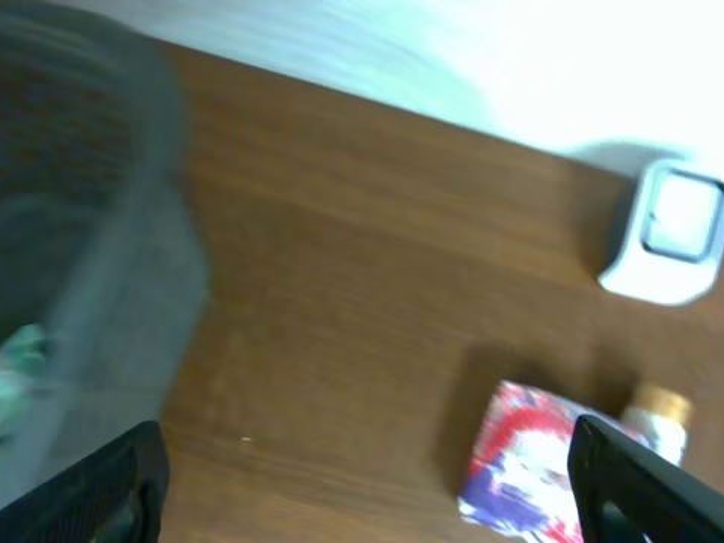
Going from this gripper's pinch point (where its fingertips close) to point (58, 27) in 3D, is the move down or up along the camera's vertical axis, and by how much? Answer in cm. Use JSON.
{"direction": "up", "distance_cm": 15.9}

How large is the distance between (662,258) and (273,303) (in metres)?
0.384

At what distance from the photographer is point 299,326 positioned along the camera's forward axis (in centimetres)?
49.5

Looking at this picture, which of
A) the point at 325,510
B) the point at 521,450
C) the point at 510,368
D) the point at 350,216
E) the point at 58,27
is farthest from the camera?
the point at 350,216

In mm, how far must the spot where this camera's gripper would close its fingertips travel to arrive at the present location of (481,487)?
361

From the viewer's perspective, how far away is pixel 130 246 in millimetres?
240

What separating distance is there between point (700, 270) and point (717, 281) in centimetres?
9.4

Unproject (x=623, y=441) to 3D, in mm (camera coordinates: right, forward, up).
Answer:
(45, 82, -29)

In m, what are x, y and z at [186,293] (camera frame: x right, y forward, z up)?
(-0.155, 0.436, -0.019)

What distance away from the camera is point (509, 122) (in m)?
0.541

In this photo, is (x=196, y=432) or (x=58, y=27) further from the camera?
(x=196, y=432)

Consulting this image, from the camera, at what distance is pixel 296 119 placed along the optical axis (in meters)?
0.559

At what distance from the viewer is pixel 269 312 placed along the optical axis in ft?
1.631

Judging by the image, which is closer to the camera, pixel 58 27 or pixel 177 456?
pixel 58 27

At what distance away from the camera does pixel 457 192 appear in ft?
1.780

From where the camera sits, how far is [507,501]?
401 millimetres

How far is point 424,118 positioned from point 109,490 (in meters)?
0.546

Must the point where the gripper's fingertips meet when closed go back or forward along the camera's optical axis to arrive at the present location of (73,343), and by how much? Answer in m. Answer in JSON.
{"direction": "forward", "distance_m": 0.130}

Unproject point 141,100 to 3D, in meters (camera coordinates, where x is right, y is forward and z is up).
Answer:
(-0.110, 0.245, 0.085)

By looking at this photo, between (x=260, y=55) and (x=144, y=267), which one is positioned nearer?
(x=144, y=267)

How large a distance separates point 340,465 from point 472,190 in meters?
0.319

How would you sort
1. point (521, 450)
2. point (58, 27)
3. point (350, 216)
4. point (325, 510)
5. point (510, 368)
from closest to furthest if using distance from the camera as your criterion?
1. point (58, 27)
2. point (521, 450)
3. point (325, 510)
4. point (510, 368)
5. point (350, 216)

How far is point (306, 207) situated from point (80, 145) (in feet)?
0.730

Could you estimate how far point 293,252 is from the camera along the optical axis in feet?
1.692

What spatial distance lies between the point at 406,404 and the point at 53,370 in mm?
328

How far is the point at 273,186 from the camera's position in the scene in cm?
53.5

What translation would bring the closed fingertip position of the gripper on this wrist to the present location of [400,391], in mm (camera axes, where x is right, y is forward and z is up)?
(37, 387, -84)
